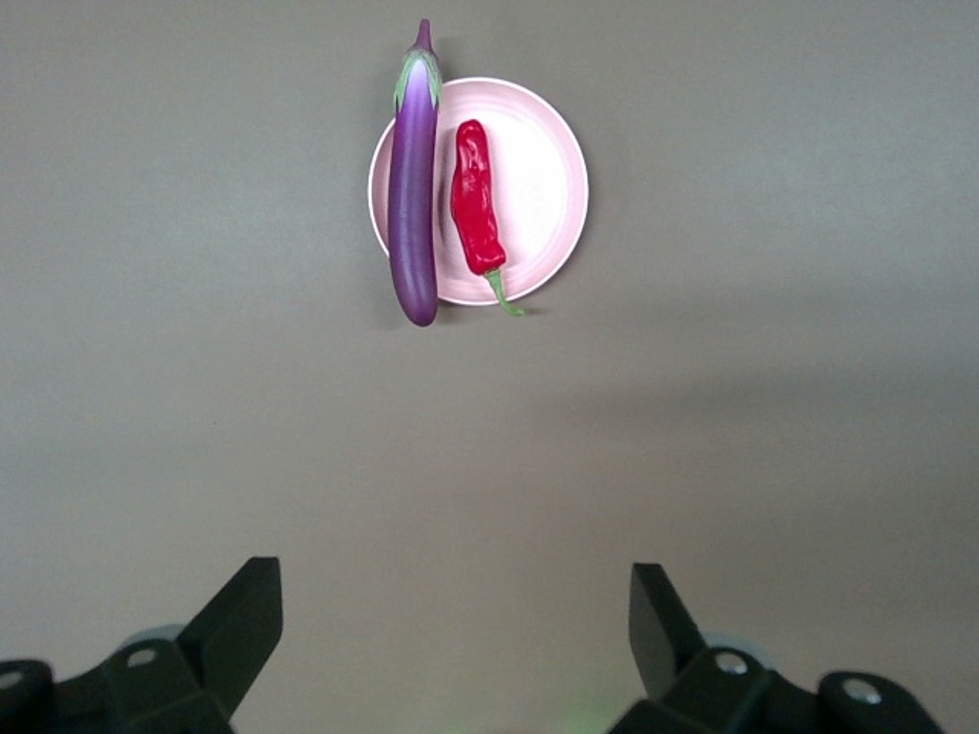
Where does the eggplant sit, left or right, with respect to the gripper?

left

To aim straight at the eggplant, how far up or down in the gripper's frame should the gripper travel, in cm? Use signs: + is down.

-17.8

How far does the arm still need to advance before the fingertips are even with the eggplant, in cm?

35.3

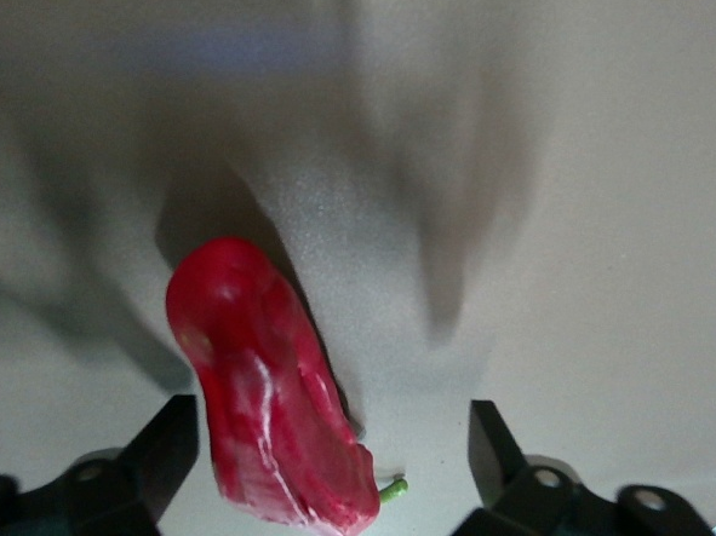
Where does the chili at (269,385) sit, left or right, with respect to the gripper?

left

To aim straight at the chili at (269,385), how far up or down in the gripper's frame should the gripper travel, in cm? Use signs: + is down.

-3.5

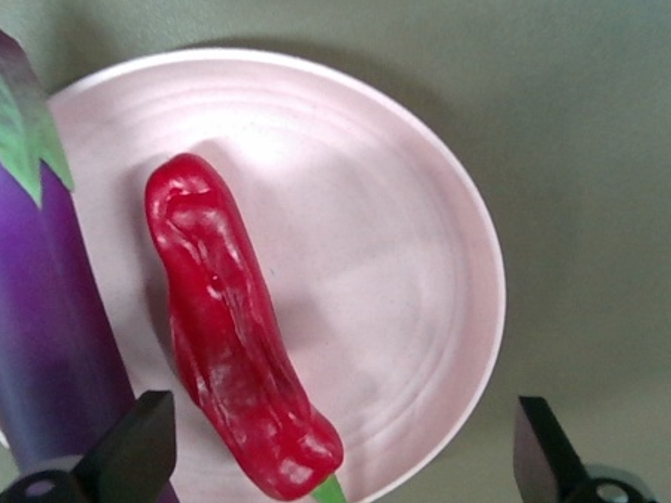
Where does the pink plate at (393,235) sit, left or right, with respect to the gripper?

right

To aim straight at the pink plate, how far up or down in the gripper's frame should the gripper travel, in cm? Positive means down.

-4.7

